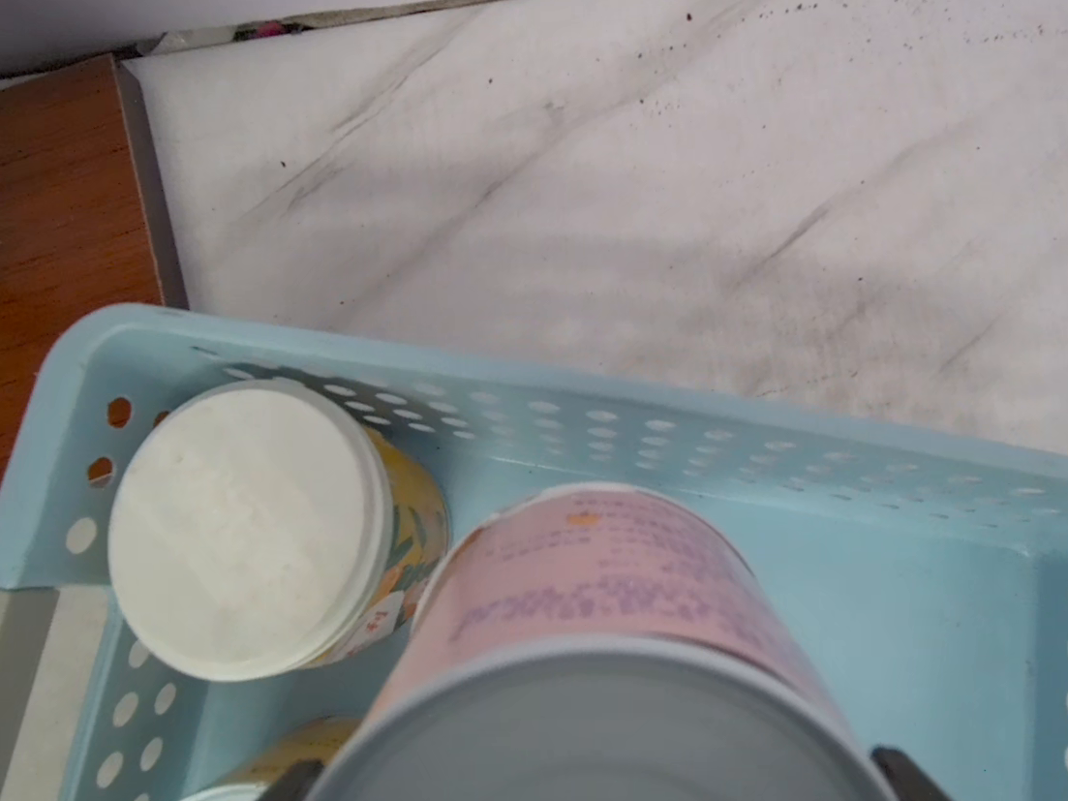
Seen from the camera, which is farther off, the can lid @ (250,507) or the light blue basket @ (1024,603)?
The light blue basket.
For a 3 cm opening, is the can lid @ (250,507) narrow enough? Write 1 for yes and 0 for no.
0
